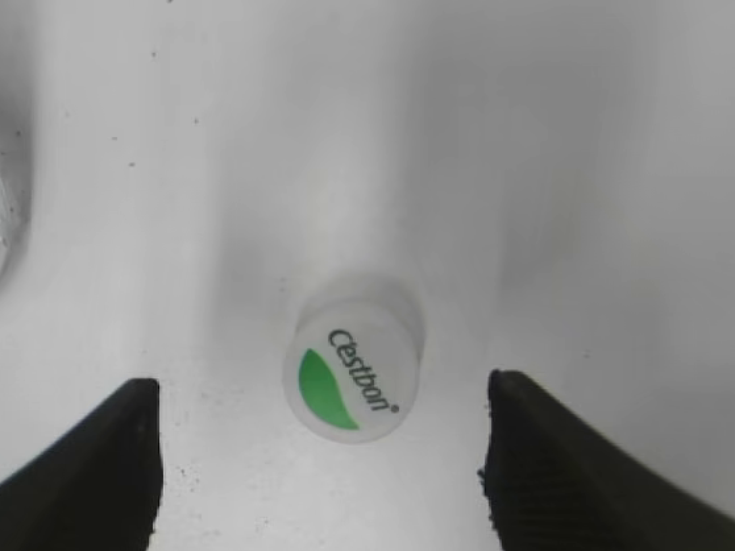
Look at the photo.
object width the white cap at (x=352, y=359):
0.031m
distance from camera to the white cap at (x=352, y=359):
0.143m
